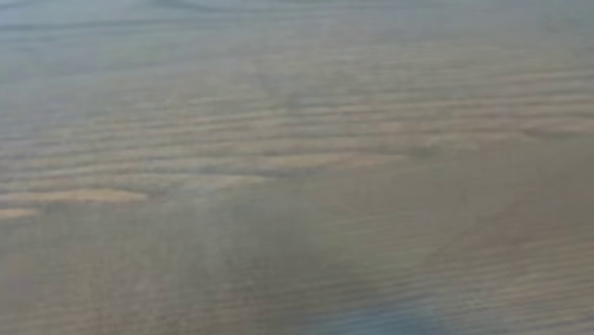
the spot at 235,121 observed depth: 14.5 inches
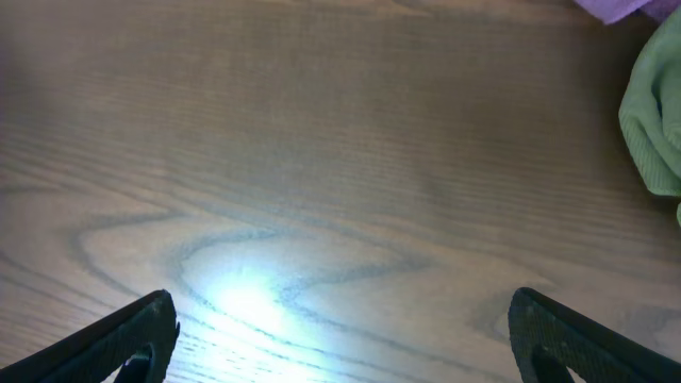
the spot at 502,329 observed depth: 9.2 inches
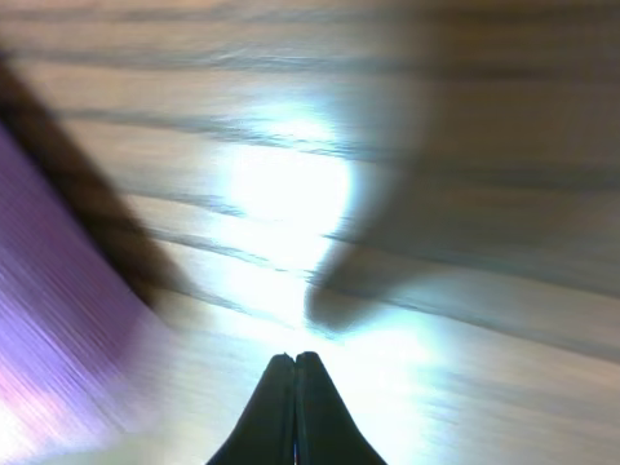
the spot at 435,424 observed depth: 4.3 inches
